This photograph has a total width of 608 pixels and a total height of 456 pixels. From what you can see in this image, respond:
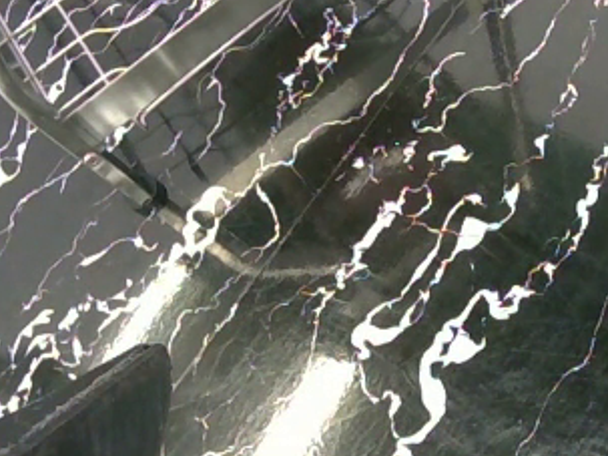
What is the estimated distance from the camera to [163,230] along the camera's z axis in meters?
0.48

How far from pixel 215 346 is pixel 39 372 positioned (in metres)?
0.11

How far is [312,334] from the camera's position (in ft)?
1.39

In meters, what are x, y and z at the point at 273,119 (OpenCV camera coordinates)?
(-0.017, -0.065, 0.482)

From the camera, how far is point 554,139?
41.2 centimetres

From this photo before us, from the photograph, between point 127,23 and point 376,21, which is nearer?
point 376,21

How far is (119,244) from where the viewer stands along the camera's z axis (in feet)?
1.60

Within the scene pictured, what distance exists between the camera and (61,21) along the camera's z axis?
0.57 metres

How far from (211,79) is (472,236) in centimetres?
20.2

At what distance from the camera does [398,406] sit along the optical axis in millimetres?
391

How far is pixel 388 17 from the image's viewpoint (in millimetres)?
480

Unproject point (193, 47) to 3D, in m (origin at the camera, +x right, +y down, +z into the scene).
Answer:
(-0.059, -0.098, 0.443)

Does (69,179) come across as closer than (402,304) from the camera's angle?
No

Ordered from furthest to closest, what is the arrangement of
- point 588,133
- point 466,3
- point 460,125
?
point 466,3
point 460,125
point 588,133

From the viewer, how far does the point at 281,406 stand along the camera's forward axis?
1.356 feet

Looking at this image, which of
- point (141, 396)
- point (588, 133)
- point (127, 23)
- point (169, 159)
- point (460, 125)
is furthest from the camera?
point (127, 23)

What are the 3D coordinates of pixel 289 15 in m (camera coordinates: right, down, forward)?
(-0.008, -0.134, 0.507)

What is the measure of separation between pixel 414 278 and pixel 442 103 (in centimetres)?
10.5

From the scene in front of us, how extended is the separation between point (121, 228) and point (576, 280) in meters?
0.27

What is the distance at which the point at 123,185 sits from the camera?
1.536ft

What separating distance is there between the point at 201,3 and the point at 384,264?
9.09 inches

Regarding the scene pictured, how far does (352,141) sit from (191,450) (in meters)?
0.19

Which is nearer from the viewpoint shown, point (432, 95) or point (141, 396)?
point (141, 396)
